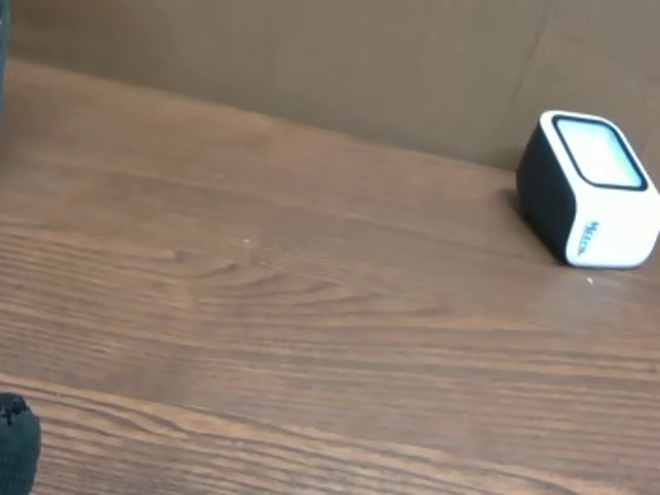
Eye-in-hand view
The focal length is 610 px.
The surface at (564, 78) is 10 cm above the tabletop.
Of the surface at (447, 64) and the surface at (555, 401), the surface at (447, 64) is higher.
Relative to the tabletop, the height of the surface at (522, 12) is 15 cm.
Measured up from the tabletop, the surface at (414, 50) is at 9 cm.
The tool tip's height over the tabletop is 17 cm.
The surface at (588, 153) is 8 cm above the tabletop.
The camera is 24 cm above the tabletop.
